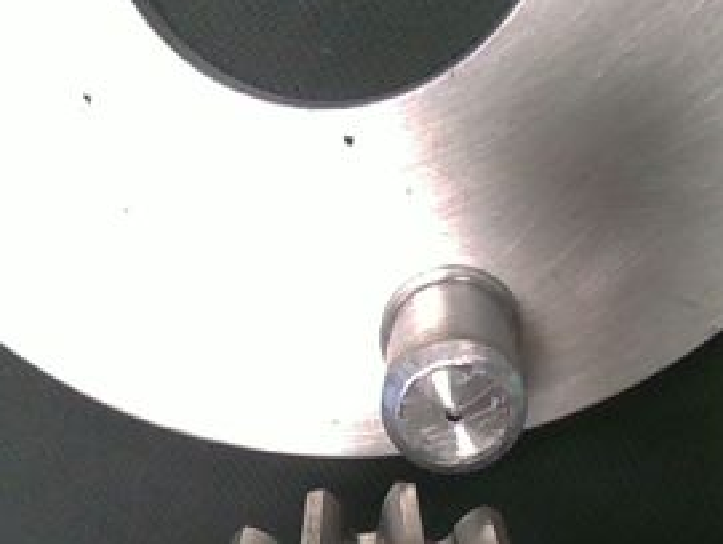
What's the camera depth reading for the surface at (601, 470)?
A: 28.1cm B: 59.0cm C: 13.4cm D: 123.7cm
C: 13.4cm
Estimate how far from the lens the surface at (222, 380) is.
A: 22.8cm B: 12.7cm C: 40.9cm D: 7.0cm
B: 12.7cm
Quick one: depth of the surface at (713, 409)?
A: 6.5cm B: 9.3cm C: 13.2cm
C: 13.2cm
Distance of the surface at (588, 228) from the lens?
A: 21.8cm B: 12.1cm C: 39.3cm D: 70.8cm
B: 12.1cm
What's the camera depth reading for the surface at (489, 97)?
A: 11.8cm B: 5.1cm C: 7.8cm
A: 11.8cm
